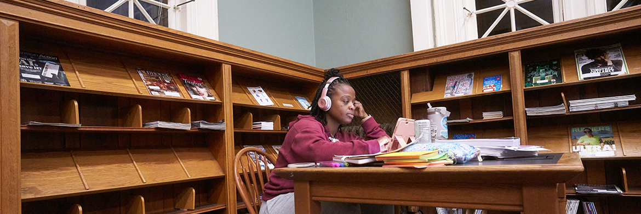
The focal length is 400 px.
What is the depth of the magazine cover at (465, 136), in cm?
304.9
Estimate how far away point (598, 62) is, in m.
2.53
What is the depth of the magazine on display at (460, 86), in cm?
303.3
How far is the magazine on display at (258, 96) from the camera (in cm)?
306.6
